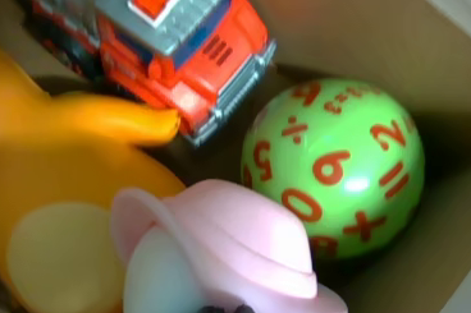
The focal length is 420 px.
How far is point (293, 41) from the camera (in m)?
0.161
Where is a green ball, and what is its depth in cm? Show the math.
Pixel: (332, 151)
Opposite edges: (276, 97), (402, 228)
Span in pixels = √((402 − 276)² + (228 − 97)²) = 182 px
Actual span ≈ 6.2 cm
Distance = focal length × actual span ÷ span in pixels = 420 × 6.2 ÷ 182 = 14.3 cm
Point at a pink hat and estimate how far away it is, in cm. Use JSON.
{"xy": [239, 236], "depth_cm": 10.7}
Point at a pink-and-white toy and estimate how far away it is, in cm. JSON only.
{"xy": [211, 243], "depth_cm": 10.2}
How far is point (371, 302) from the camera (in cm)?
13.2
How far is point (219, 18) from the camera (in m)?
0.141
